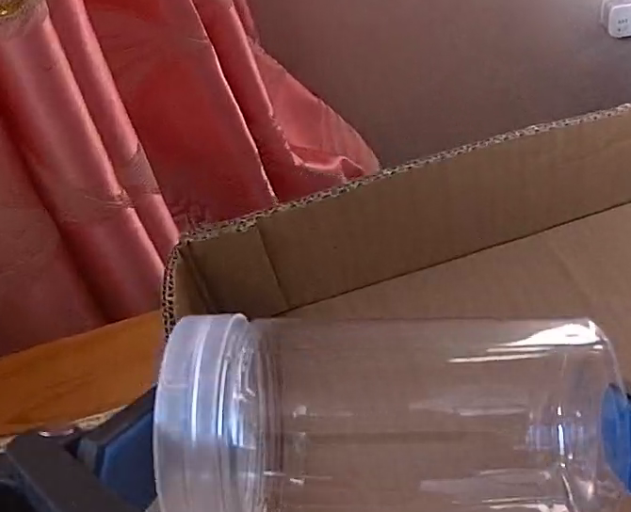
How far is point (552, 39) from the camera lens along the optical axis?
104.6cm

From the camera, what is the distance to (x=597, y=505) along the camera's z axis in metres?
0.117

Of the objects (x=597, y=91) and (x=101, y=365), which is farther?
(x=597, y=91)

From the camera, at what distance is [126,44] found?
21.52 inches

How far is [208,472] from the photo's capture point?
0.379ft

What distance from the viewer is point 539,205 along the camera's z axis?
12.68 inches

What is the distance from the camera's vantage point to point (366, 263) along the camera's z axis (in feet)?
1.057

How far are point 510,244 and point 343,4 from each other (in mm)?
702

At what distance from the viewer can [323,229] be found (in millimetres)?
304

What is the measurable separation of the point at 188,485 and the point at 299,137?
76.6 centimetres

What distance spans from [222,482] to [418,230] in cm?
21.6

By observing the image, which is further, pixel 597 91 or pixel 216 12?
pixel 597 91

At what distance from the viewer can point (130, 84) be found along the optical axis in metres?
0.571

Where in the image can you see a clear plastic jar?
(389, 440)

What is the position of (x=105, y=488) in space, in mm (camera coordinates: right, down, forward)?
(-27, 30, 84)

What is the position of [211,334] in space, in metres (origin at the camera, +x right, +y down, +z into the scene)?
(-0.019, 0.014, 0.128)

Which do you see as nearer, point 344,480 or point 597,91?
point 344,480

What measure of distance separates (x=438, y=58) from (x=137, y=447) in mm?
996
